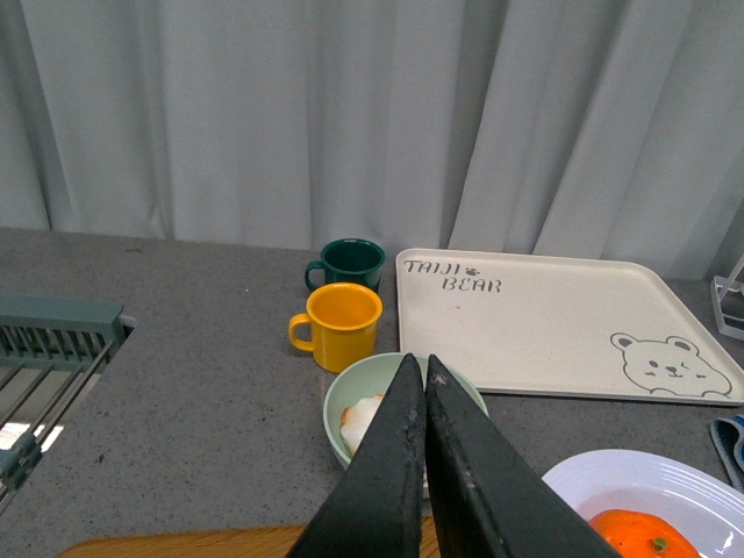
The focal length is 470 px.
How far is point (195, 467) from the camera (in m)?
0.387
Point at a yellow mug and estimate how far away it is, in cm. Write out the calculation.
Pixel: (344, 310)
Edge pixels: (314, 358), (367, 289)
Apparent size = sqrt((367 - 314)^2 + (358 - 289)^2) = 87 px
True size ≈ 9.2 cm
Distance from the camera = focal length * true size / apparent size = 470 * 9.2 / 87 = 49.7 cm
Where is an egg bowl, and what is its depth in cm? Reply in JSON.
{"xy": [367, 378], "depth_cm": 42.8}
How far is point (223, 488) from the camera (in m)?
0.372
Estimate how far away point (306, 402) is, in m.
0.453
